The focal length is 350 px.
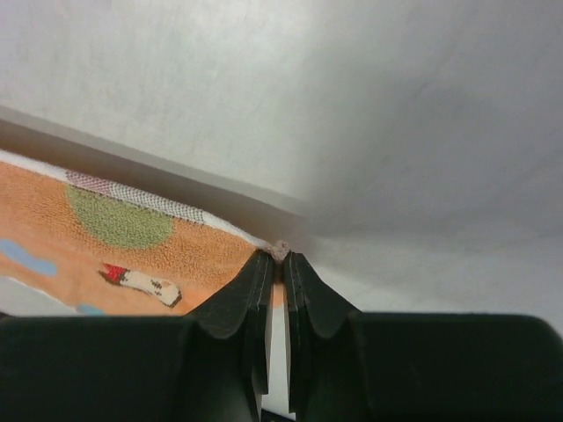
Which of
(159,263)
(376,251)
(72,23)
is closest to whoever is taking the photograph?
(72,23)

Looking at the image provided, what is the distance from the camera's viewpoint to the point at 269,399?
1.227 feet

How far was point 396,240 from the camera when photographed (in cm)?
14.9

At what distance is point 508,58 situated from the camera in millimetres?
89

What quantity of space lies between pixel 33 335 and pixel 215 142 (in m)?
0.11

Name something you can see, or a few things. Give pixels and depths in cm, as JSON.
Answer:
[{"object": "towel", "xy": [132, 237], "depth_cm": 18.6}]

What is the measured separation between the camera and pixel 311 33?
9.7cm

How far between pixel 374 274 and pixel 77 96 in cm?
15.1

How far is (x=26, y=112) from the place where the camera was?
0.15 meters

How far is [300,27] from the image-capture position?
0.317 ft

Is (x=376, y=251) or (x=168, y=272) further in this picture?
(x=168, y=272)

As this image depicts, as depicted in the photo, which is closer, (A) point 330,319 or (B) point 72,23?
(A) point 330,319

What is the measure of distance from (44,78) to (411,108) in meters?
0.14

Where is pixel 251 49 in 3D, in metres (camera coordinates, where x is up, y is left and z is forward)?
(0.049, 0.009, 0.104)

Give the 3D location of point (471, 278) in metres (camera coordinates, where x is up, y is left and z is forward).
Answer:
(-0.031, -0.086, 0.154)

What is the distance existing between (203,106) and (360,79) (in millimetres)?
55

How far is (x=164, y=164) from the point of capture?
150mm

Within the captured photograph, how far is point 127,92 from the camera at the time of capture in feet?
0.42
